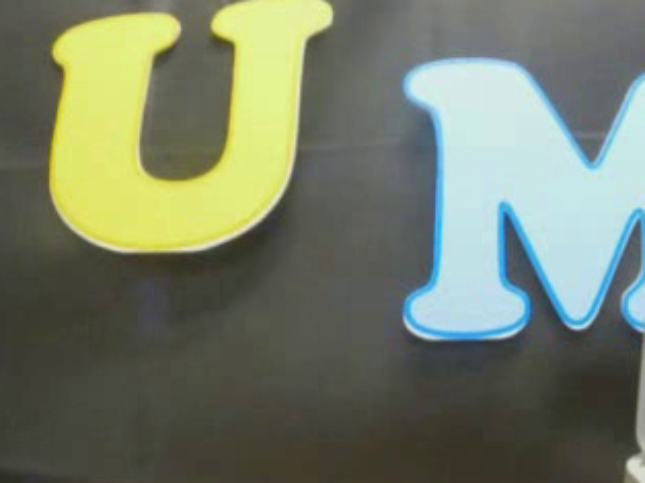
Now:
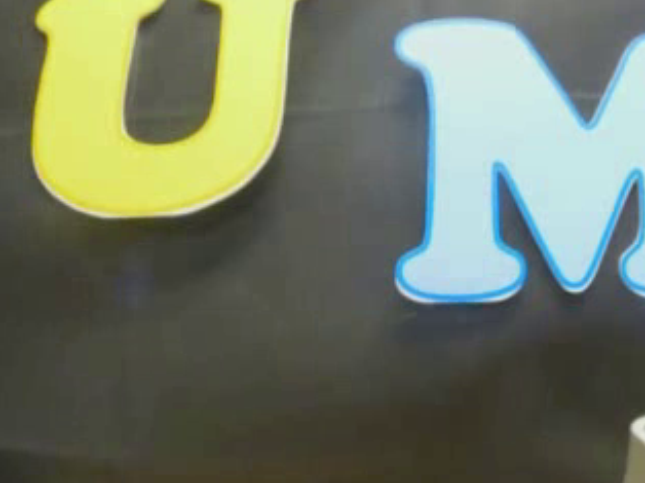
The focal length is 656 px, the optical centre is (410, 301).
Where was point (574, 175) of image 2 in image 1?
[578, 214]
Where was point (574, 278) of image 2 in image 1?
[577, 316]
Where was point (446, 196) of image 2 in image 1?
[454, 235]
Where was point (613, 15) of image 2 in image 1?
[617, 52]
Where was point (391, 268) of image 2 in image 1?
[400, 305]
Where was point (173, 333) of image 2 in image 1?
[187, 364]
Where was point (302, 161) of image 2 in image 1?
[314, 199]
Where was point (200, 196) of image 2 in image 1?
[214, 233]
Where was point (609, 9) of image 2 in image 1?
[613, 46]
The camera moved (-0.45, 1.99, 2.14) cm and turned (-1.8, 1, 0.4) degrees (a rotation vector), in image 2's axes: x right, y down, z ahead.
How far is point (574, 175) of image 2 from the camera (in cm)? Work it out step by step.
In image 1: (578, 214)
Lens distortion: too large to triangulate
Estimated depth ~ 67.9 cm
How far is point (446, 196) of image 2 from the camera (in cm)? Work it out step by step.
In image 1: (454, 235)
Lens distortion: too large to triangulate
Estimated depth ~ 67.4 cm
